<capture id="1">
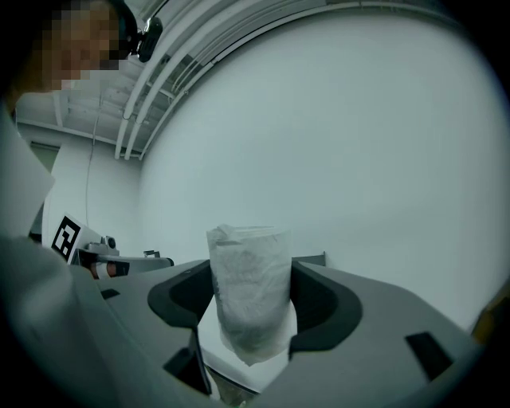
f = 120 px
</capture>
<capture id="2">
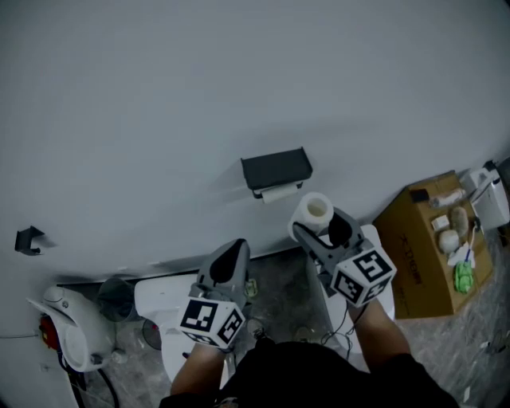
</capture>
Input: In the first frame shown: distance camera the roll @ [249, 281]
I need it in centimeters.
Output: 6.5 centimeters
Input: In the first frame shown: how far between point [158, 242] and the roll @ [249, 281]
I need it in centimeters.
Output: 116.8 centimeters
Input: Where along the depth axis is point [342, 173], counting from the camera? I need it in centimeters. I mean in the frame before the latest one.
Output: 27.6 centimeters
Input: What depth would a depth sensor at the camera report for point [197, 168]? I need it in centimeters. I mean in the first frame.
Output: 61.0 centimeters
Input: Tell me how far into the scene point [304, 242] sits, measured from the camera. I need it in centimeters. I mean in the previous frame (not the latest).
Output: 30.7 centimeters
